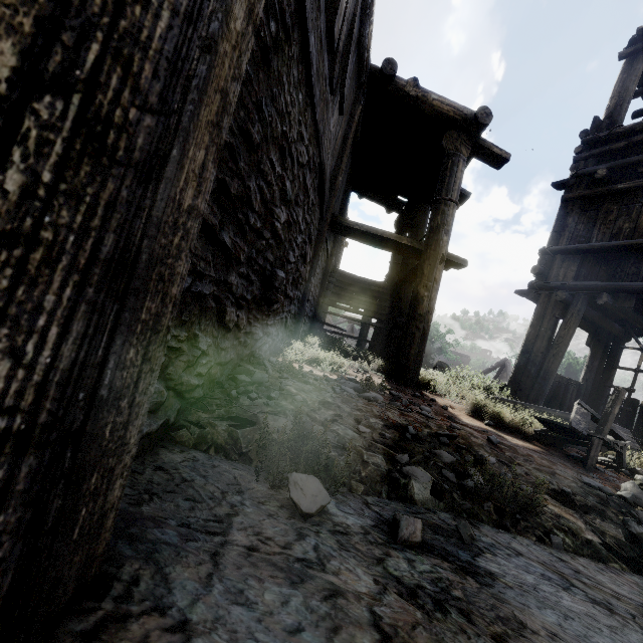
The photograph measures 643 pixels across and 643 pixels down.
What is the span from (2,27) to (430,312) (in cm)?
569

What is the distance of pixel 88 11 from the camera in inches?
16.8

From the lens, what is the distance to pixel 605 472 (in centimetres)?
268

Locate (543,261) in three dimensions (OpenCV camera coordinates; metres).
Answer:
(5.29, -1.43, 7.68)

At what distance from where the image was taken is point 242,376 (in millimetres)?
2396

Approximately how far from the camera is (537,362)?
7.14m

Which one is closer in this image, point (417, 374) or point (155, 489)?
point (155, 489)

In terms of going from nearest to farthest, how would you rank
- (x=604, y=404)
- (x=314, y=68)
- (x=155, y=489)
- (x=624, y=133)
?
(x=155, y=489) → (x=314, y=68) → (x=624, y=133) → (x=604, y=404)

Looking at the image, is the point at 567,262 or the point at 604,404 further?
the point at 604,404

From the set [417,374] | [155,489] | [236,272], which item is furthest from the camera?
[417,374]

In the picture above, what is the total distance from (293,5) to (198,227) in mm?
1876

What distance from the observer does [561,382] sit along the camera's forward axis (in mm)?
8398

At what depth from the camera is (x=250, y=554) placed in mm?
947

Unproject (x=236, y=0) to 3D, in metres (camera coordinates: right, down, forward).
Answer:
(-0.17, -0.66, 0.66)

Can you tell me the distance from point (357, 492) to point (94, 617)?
121 cm

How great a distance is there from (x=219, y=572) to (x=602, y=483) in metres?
3.00

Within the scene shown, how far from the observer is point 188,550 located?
0.89 metres

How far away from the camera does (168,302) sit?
0.69 m

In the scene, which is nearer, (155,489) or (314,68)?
(155,489)

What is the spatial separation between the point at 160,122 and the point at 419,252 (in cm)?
592

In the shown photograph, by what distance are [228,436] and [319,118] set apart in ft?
9.09

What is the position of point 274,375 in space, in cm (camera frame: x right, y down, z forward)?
(-40, 46, 276)

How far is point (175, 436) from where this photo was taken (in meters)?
1.59
